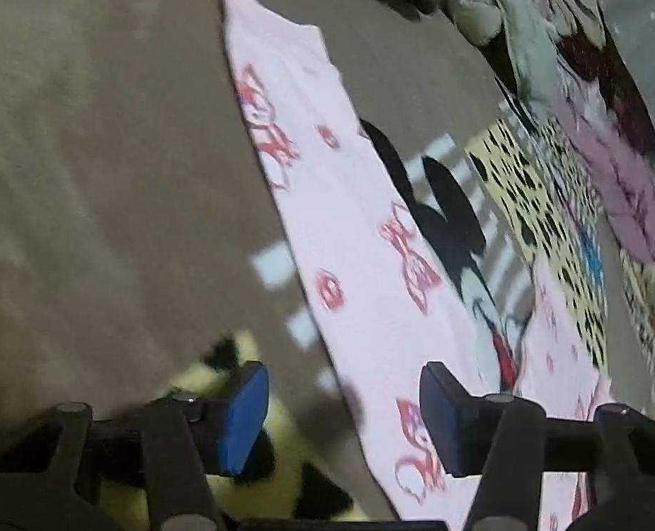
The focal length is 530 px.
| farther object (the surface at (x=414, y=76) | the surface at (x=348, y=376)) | the surface at (x=414, y=76) |
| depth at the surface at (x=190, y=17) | 7.9 inches |
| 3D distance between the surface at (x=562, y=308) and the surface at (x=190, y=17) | 15.1 inches |
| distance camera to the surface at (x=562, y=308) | 17.2 inches |
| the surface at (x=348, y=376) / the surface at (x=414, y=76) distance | 12.1 inches |
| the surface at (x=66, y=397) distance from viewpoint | 4.4 inches |
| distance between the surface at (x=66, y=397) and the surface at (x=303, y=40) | 8.3 inches |
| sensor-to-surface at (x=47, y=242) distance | 4.8 inches |
